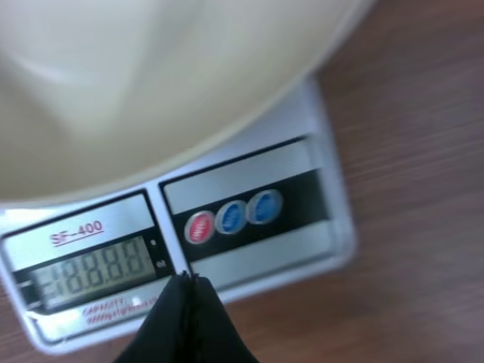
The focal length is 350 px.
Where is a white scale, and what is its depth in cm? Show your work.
Location: (239, 219)
Edges: (11, 299), (339, 168)
Apparent span = √((339 - 11)² + (299 - 168)²) = 353 px
True span ≈ 15.5 cm
Depth = focal length × true span / apparent span = 350 × 15.5 / 353 = 15.4 cm
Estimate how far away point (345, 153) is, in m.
0.17
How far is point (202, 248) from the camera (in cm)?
15.3
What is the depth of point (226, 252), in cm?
15.4
